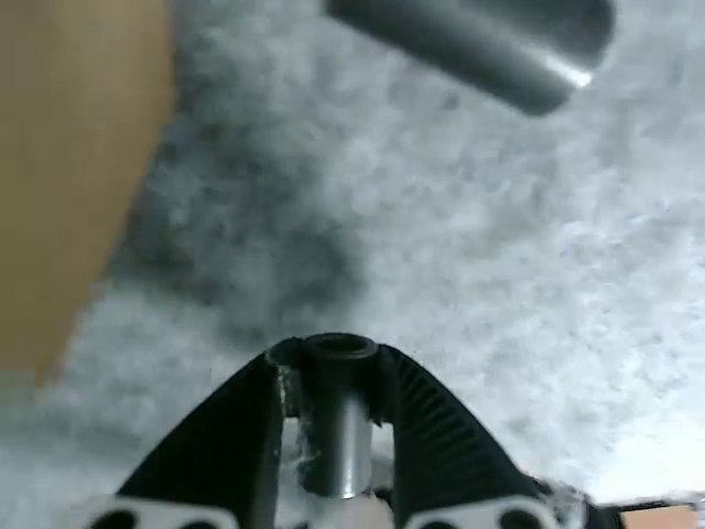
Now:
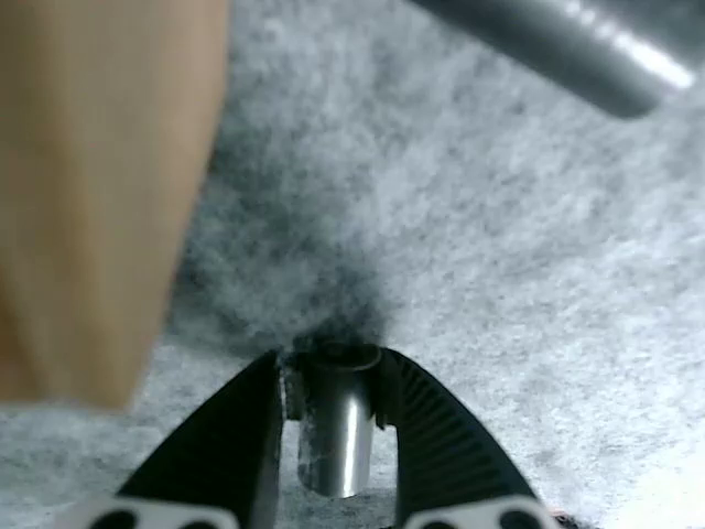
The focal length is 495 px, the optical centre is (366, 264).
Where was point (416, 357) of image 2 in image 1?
[386, 332]
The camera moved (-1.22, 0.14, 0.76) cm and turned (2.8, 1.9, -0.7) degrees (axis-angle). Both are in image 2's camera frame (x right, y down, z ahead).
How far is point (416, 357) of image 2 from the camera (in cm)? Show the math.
Match in image 1: (386, 332)
Lens distortion: small
Without the rotation = (386, 332) rotated by (-2.8, -1.9, 0.7) degrees = (369, 357)
Disparity in x = 369 - 416 = -47 px
Pixels from centre = 369 - 366 = 3 px
Depth = (focal length * move right - pixels from centre * move ahead) / disparity = (495 * (-1.22) - 3 * 0.76) / (-47) = (-603.9 - 2.28) / (-47) = -606.18 / (-47) = 12.9 cm
